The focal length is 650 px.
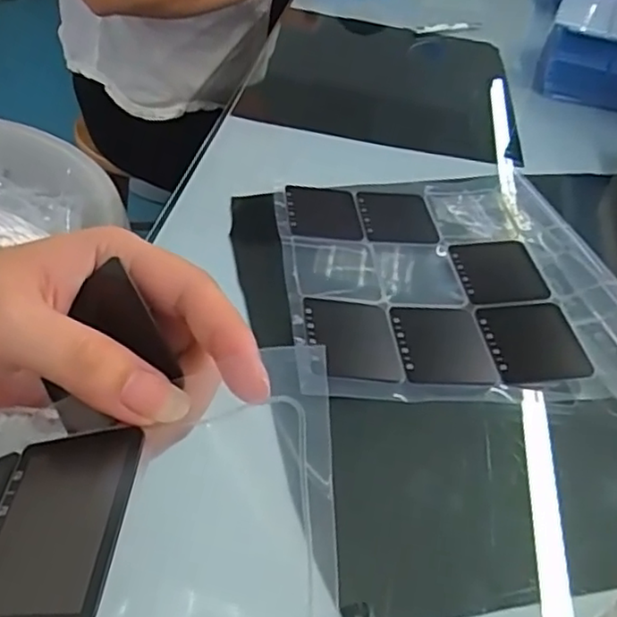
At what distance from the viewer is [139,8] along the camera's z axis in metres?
0.693

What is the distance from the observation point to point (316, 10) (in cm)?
74.7

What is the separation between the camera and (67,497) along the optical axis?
0.730 ft

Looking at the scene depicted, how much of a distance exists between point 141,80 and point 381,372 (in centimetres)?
67.3

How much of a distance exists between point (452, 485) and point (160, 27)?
75.0cm

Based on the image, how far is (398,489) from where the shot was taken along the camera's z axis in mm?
307

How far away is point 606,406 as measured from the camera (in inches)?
13.92

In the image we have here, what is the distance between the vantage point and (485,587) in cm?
28.0

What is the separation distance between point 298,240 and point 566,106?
14.58 inches

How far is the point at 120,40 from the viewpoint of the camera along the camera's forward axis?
2.730 ft

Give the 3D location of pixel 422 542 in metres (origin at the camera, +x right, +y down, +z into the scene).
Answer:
(0.048, 0.100, 0.292)

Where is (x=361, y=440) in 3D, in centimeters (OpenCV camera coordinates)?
(2.5, 6.3, 31.9)

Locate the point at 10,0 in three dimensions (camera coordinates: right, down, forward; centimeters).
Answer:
(-107.3, -110.6, 218.8)

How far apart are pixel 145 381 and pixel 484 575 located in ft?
0.571

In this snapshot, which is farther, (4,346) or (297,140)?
(297,140)

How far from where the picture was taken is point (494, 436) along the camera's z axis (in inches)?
13.07

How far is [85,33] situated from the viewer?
82.7 cm

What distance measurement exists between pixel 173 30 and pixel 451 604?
31.39 inches

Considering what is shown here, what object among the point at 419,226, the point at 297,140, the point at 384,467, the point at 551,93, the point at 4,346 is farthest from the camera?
the point at 551,93

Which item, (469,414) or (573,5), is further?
(573,5)

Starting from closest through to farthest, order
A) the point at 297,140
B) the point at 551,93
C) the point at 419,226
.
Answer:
the point at 419,226 → the point at 297,140 → the point at 551,93

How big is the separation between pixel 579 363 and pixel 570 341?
0.74 inches

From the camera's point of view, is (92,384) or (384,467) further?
(384,467)
